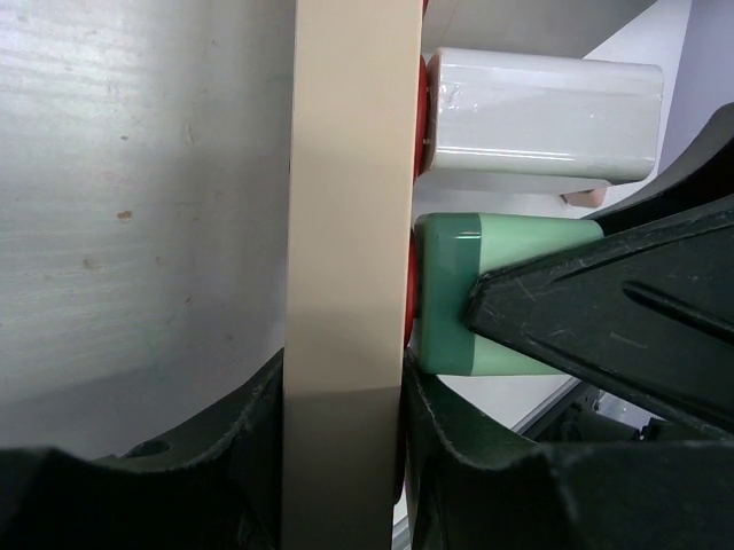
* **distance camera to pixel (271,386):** 10.6 centimetres
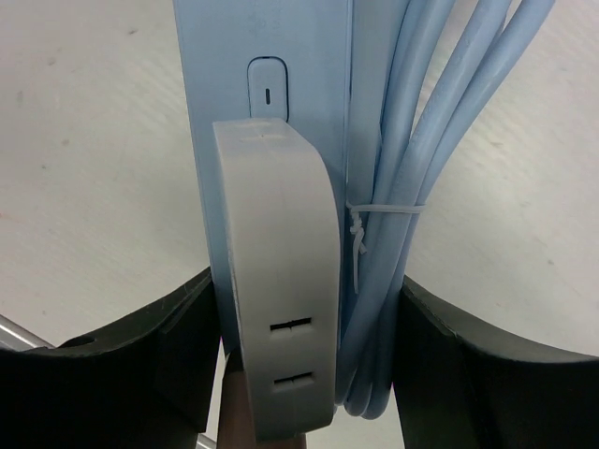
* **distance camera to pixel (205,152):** 10.5 centimetres
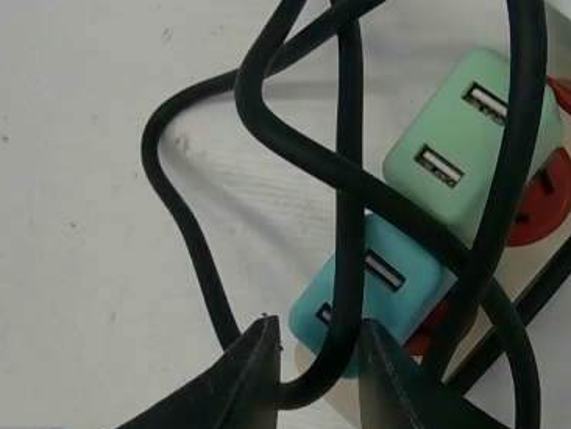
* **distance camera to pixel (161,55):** 26.8 centimetres
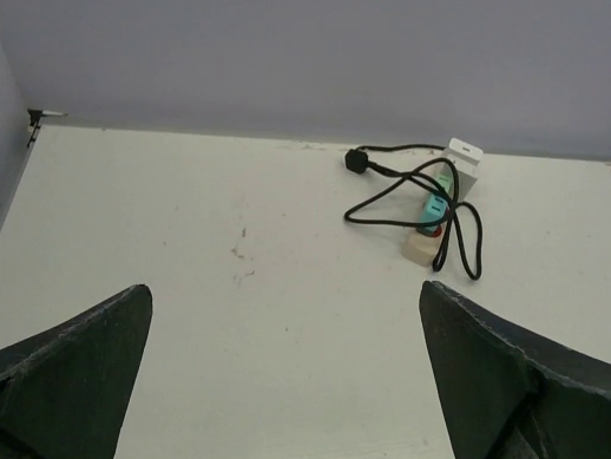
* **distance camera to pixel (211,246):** 62.3 centimetres
